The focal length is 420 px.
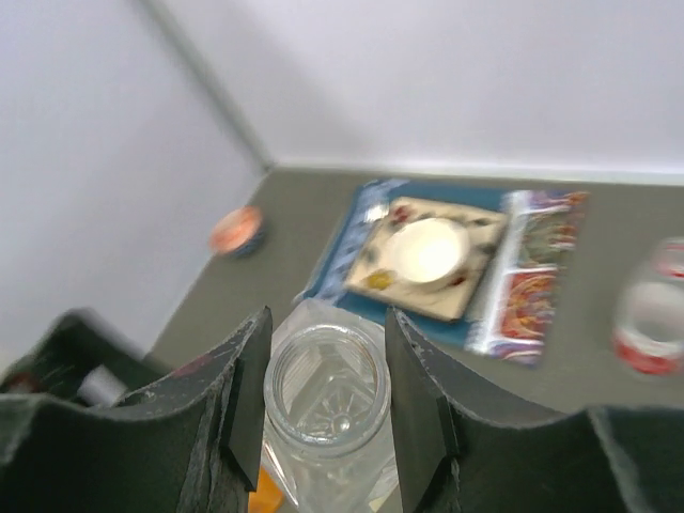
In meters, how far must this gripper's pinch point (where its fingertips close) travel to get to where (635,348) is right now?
0.41

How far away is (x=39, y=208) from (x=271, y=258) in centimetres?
41.0

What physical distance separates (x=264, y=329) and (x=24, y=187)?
2.450 ft

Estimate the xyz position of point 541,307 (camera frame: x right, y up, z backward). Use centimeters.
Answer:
(27.3, -6.5, -57.0)

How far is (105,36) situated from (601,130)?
0.85 meters

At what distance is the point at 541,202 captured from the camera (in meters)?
0.67

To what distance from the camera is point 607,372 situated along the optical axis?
1.644ft

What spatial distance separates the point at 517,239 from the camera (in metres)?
0.65

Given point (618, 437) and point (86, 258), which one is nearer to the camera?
point (618, 437)

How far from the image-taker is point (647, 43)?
1.672 feet

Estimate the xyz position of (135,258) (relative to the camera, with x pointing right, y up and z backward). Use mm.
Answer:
(-419, 4, -845)

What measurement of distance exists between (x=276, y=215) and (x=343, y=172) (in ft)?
0.58

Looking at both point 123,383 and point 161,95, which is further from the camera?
point 161,95

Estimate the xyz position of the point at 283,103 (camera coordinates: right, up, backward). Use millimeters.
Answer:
(-124, 334, -890)

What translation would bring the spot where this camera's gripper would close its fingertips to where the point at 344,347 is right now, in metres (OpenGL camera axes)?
(0.004, -0.003, 0.041)

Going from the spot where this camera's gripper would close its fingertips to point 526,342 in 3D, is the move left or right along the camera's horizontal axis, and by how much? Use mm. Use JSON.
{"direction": "right", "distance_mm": 247}

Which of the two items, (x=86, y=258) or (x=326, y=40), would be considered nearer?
(x=326, y=40)

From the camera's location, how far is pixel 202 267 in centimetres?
96.3

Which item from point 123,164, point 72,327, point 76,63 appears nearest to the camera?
point 72,327

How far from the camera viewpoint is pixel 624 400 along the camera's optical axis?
18.85 inches

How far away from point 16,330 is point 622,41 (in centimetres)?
99.6

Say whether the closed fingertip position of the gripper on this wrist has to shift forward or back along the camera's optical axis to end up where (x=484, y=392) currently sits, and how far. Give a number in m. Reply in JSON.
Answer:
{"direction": "back", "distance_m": 0.070}

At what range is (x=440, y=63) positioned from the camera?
65.4 centimetres

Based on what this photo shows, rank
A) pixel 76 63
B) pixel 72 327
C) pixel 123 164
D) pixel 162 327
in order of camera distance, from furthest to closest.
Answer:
pixel 162 327 → pixel 123 164 → pixel 76 63 → pixel 72 327

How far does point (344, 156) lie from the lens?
946mm

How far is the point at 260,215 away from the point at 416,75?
45.8 centimetres

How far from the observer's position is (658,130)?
0.59m
